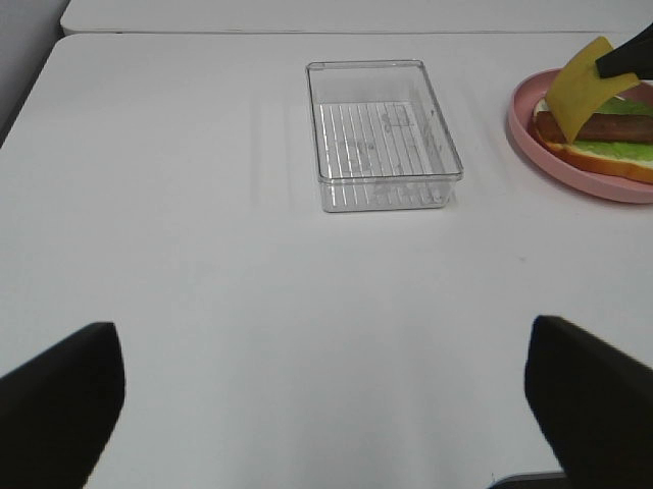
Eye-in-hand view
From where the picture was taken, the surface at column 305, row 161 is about 52.6 centimeters away.
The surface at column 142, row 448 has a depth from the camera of 33.7 centimeters.
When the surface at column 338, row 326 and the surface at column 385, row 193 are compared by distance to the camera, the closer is the surface at column 338, row 326.
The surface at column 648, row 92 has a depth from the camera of 58.6 centimeters.
